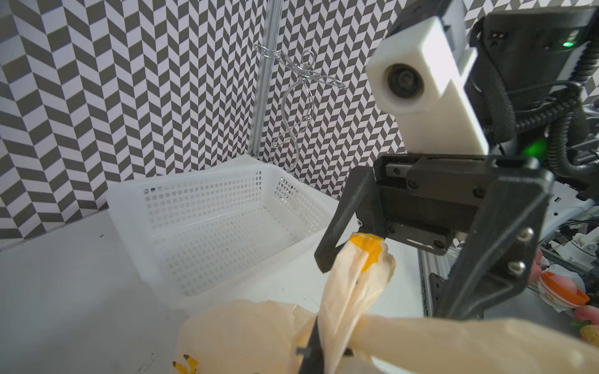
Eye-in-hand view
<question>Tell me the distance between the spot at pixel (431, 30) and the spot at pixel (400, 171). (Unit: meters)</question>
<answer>approx 0.089 m</answer>
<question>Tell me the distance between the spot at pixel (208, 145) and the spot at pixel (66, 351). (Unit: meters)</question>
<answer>approx 0.502 m</answer>
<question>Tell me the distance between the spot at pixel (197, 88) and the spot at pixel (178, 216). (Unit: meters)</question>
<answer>approx 0.310 m</answer>
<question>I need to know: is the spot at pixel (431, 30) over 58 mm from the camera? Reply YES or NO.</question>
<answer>YES.</answer>
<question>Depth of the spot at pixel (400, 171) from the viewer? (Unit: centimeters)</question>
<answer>Looks like 16.5 cm.</answer>
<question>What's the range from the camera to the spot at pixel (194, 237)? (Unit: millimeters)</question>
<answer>About 441 mm from the camera.</answer>
